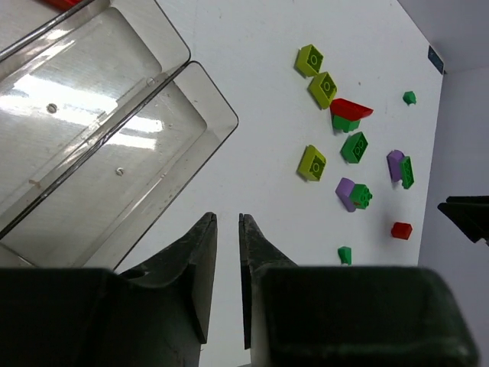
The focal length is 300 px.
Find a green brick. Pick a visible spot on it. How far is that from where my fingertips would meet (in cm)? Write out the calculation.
Where the fingertips would meet: at (227, 220), depth: about 14.9 cm
Green brick: at (313, 162), depth: about 46.2 cm
Forward = object depth - fingertip depth = 46.2 - 14.9 = 31.3 cm
Right of the fingertips: about 12.0 cm
Down from the fingertips: about -5.3 cm
Total distance = sqrt(forward^2 + right^2 + down^2) = sqrt(31.3^2 + 12.0^2 + (-5.3)^2) = 33.9 cm
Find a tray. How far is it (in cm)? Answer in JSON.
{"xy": [126, 73], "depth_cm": 29.6}
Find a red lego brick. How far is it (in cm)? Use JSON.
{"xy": [401, 231], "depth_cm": 65.9}
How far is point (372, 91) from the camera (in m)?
0.582
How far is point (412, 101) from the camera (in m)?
0.669
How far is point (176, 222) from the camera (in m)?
0.342
